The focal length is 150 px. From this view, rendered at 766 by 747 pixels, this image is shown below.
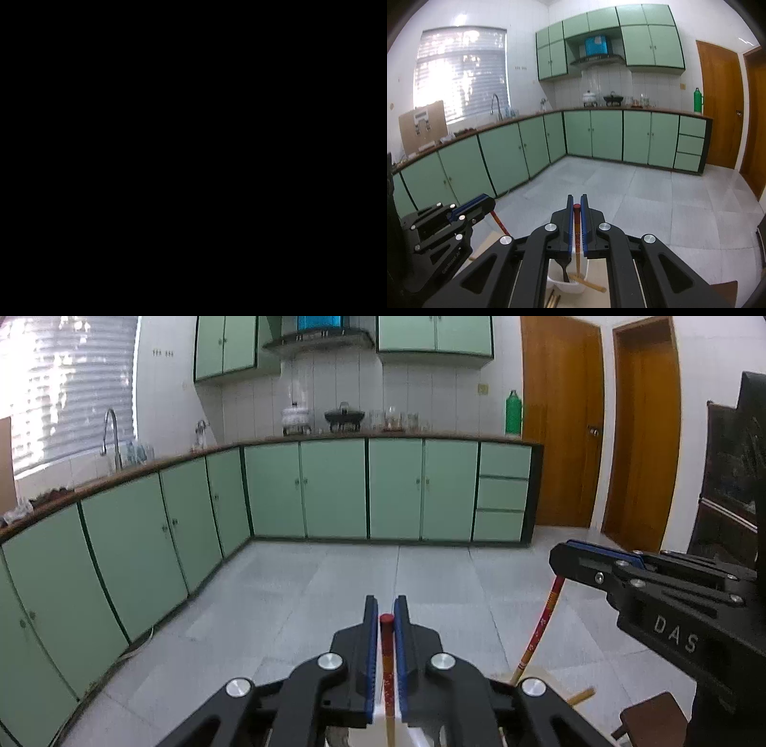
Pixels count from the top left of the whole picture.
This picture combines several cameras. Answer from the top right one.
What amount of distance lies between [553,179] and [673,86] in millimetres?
2199

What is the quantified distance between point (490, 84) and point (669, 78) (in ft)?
8.432

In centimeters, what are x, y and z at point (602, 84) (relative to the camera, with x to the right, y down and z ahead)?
(42.7, -128.4, 217.9)

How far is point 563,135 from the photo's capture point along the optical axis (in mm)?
2277

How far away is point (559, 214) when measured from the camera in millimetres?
92

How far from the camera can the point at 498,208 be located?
4.155 ft

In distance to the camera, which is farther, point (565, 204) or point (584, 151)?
point (584, 151)

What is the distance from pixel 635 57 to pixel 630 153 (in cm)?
129.6

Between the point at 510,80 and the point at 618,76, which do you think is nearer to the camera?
the point at 510,80

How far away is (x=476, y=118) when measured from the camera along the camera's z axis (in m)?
1.475

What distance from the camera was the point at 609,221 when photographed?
106.6 cm

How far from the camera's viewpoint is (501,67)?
5.186 feet

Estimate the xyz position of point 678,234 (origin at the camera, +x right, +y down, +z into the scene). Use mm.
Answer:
(769, 552, 792)

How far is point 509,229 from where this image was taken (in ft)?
3.341

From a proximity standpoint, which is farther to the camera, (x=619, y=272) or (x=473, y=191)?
(x=473, y=191)

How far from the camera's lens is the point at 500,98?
1727 mm

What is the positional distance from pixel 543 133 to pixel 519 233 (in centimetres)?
129.1
